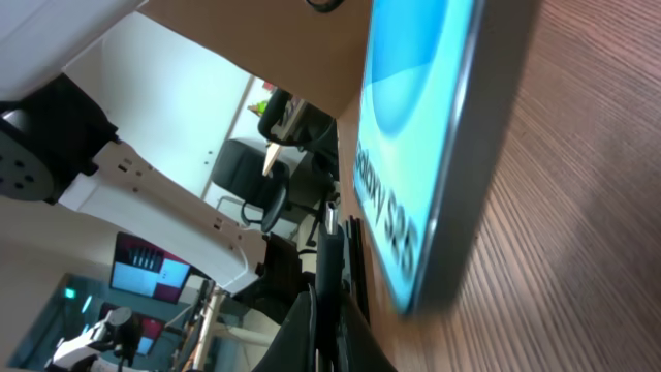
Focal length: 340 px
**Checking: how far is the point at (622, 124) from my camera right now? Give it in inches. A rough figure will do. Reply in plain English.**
The point at (622, 124) appears at a camera distance of 9 in.

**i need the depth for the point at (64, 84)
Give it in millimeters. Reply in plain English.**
The range from the camera to the point at (64, 84) is 295 mm.

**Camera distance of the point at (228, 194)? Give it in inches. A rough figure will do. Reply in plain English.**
The point at (228, 194) has a depth from the camera of 131 in.

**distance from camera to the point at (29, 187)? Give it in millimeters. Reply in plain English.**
Along the camera's viewing axis, the point at (29, 187) is 270 mm out.

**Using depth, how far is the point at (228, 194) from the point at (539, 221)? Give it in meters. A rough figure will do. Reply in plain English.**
The point at (539, 221) lies at a distance from the point at (228, 194) of about 3.28 m.

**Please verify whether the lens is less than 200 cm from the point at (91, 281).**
no

